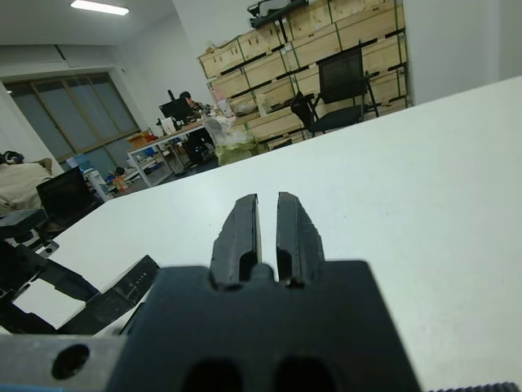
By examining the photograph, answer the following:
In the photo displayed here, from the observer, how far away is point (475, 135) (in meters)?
0.360

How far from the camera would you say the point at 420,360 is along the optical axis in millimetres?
149

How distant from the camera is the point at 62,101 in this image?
3.693 metres

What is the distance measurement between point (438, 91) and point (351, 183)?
2.496 metres

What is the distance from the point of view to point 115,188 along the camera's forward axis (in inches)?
149.70

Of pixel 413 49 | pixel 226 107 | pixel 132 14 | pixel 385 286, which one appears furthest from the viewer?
pixel 132 14

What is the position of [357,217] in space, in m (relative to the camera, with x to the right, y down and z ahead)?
(0.107, 0.010, 0.294)

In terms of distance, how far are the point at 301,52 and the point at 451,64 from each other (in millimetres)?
1334

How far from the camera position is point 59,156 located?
3.536 meters

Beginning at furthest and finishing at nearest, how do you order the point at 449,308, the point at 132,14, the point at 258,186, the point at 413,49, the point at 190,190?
the point at 132,14 > the point at 413,49 > the point at 190,190 > the point at 258,186 > the point at 449,308

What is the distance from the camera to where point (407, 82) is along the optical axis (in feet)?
7.442

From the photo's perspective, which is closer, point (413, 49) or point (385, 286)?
point (385, 286)

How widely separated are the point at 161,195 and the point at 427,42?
2523 millimetres

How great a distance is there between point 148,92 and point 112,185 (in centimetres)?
183.1

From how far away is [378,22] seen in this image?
2.102m

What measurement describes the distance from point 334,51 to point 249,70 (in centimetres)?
89.8

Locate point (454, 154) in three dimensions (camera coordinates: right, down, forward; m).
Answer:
(0.259, -0.078, 0.338)

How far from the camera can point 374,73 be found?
2298mm

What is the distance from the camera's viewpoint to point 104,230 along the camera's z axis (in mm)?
604

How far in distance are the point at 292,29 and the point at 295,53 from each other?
0.206 meters

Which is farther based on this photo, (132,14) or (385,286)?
(132,14)

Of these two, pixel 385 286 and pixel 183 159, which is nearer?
pixel 385 286

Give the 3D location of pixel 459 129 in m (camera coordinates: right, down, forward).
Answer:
(0.312, -0.131, 0.394)
